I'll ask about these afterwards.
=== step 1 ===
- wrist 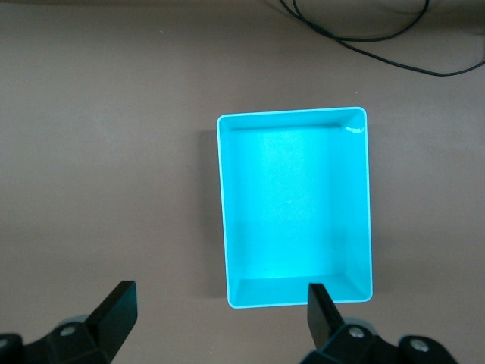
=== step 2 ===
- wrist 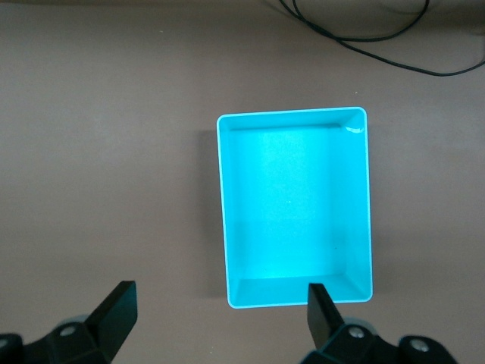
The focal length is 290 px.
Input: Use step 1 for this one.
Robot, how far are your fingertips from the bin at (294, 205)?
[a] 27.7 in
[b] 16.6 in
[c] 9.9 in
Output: b
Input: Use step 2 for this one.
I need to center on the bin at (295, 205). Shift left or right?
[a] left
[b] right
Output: b
